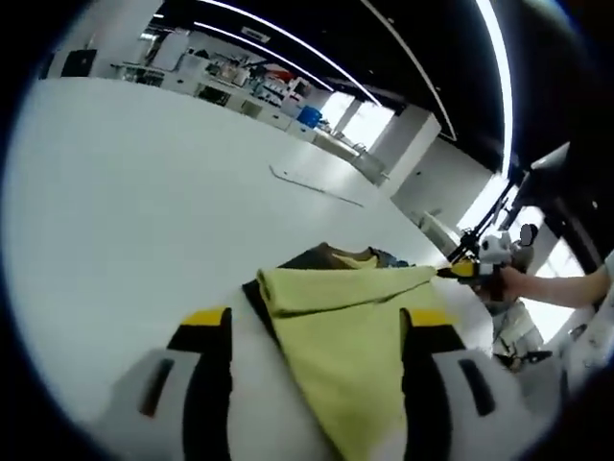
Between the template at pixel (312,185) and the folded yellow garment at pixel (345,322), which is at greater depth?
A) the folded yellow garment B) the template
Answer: B) the template
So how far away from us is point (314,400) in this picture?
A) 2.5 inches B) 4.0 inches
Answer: B) 4.0 inches
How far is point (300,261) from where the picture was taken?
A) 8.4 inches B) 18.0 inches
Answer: A) 8.4 inches
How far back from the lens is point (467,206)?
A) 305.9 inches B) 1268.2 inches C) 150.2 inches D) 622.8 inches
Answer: C) 150.2 inches
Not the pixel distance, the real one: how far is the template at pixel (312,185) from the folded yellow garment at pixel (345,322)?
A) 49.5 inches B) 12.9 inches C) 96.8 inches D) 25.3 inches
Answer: B) 12.9 inches
